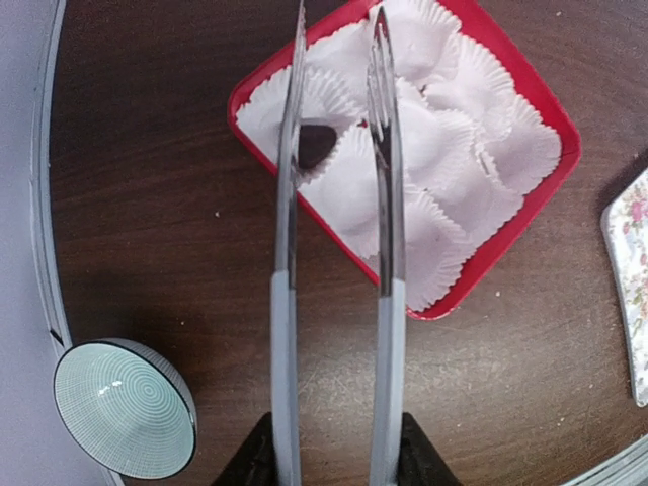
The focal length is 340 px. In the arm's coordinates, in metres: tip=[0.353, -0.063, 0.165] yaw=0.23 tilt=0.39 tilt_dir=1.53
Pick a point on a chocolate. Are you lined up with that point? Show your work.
Chocolate: at (318, 139)
Where the gripper would land: (313, 315)
Offset right in the image ~ 0.002 m
Offset up in the image ~ 0.122 m
Image right, in the arm's axes = (cos(yaw), sin(yaw)) = (cos(0.23), sin(0.23)) = (0.974, 0.228)
Image up, in the arm's axes = (-sin(yaw), cos(yaw)) = (-0.228, 0.974)
Move = offset right * image right + offset up * image up = 0.002 * (0.974, 0.228) + 0.122 * (-0.228, 0.974) = (-0.026, 0.119) m
New position = tip + move = (0.353, -0.063) + (-0.026, 0.119) = (0.327, 0.056) m
Length of the move = sqrt((-0.026)**2 + 0.119**2) = 0.122 m
Lined up (within 0.02 m)? 0.122 >= 0.02, so no
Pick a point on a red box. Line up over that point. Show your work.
Red box: at (478, 25)
Where the gripper would land: (313, 315)
Offset right in the image ~ 0.114 m
Offset up in the image ~ 0.213 m
Image right, in the arm's axes = (cos(yaw), sin(yaw)) = (cos(0.23), sin(0.23)) = (0.974, 0.228)
Image up, in the arm's axes = (-sin(yaw), cos(yaw)) = (-0.228, 0.974)
Move = offset right * image right + offset up * image up = 0.114 * (0.974, 0.228) + 0.213 * (-0.228, 0.974) = (0.062, 0.233) m
New position = tip + move = (0.353, -0.063) + (0.062, 0.233) = (0.415, 0.170) m
Length of the move = sqrt(0.062**2 + 0.233**2) = 0.241 m
Lined up already (within 0.02 m)? 0.241 >= 0.02, so no
